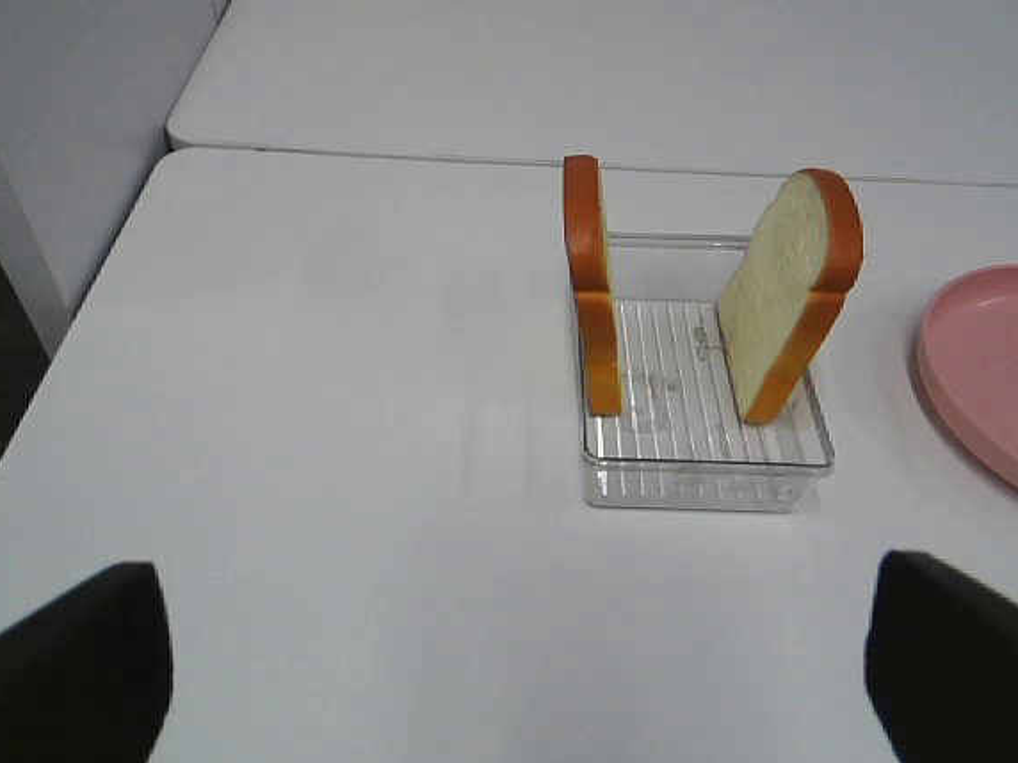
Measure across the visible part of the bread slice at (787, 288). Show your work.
Actual size ≈ 14.0 cm
Edges: (735, 394), (842, 180)
Apparent size = sqrt((842 - 735)^2 + (394 - 180)^2) = 239 px
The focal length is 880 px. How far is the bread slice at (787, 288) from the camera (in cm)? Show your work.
Depth = focal length * actual size / apparent size = 880 * 14.0 / 239 = 51.5 cm
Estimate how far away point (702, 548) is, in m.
0.478
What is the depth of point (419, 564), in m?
0.462
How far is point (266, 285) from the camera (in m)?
0.602
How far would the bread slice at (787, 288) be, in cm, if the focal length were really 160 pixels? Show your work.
Depth = focal length * actual size / apparent size = 160 * 14.0 / 239 = 9.4 cm
